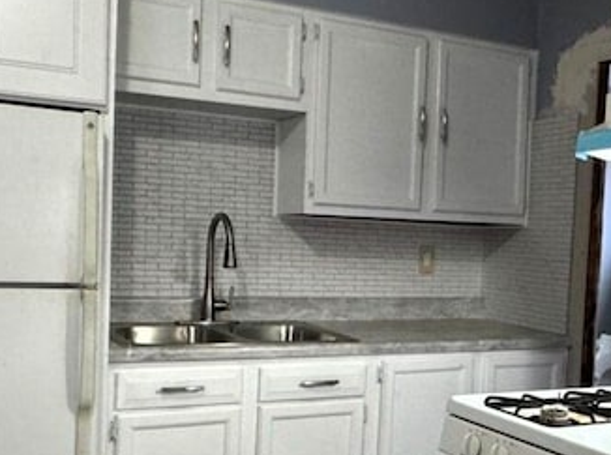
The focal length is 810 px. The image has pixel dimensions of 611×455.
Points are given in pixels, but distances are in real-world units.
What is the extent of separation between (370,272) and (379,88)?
80 centimetres

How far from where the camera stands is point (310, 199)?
309cm

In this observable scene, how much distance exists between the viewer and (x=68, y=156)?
2287 mm

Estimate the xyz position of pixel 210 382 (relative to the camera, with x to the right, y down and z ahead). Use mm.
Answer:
(-298, 495, 2594)

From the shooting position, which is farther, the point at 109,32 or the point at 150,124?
the point at 150,124

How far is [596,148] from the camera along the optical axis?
6.05 ft

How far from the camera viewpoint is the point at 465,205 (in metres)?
3.34

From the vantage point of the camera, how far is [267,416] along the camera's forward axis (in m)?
2.67

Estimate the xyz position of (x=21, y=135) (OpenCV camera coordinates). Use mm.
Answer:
(-741, -237, 2246)

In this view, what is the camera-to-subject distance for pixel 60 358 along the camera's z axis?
2.28 metres

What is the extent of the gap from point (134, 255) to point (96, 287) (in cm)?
84

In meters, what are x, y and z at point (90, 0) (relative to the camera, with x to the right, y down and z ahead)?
(-0.58, -0.61, 2.34)

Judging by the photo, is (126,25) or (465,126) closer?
(126,25)

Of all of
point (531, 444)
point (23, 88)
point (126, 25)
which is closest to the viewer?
point (531, 444)

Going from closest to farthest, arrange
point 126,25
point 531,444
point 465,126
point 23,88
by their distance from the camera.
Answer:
point 531,444
point 23,88
point 126,25
point 465,126

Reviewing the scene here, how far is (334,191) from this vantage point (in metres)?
3.11

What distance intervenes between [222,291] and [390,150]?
862 millimetres

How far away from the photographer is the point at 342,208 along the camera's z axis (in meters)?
3.13

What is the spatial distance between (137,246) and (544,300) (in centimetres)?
166

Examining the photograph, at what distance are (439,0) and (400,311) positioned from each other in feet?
4.32

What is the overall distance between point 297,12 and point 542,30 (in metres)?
1.15

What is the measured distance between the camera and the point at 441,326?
3.37m

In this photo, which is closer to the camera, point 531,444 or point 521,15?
point 531,444
